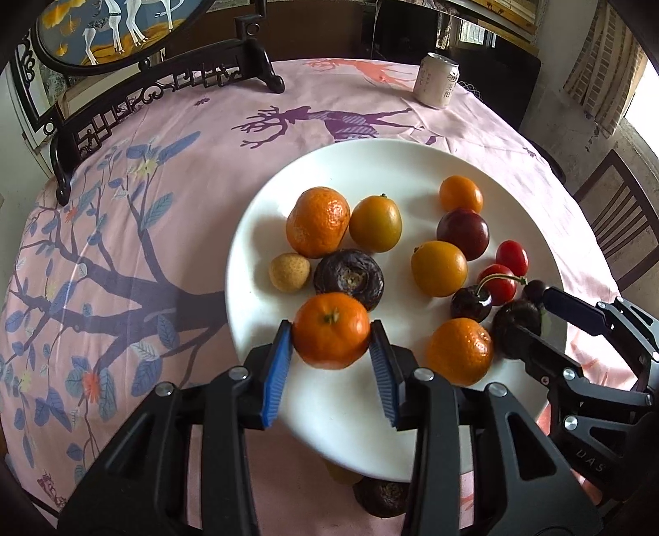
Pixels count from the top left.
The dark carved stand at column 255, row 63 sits 30.5 cm from the camera.
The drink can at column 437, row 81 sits 28.9 cm from the camera.
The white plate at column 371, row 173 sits 20.6 cm from the camera.
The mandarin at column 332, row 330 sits 10.3 cm from the camera.
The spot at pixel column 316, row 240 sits 14.4 cm from the camera.
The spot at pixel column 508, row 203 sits 18.9 cm from the camera.
